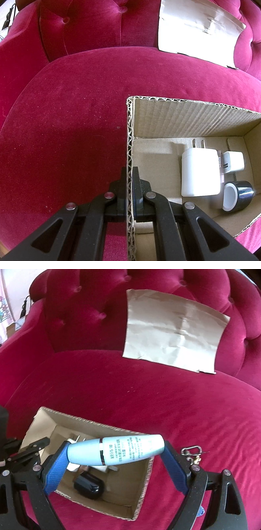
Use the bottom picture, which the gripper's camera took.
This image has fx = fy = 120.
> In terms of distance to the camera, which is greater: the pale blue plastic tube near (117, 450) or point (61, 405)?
Point (61, 405)
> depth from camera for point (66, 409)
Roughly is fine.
25 centimetres
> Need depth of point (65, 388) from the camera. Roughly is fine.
29 centimetres
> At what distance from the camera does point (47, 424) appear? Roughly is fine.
20 centimetres
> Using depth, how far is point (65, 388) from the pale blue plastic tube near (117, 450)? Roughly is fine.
26 centimetres
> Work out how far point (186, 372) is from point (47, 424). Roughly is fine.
36 centimetres
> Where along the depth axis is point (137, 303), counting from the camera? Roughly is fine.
26 centimetres
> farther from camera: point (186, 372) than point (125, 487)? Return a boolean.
True
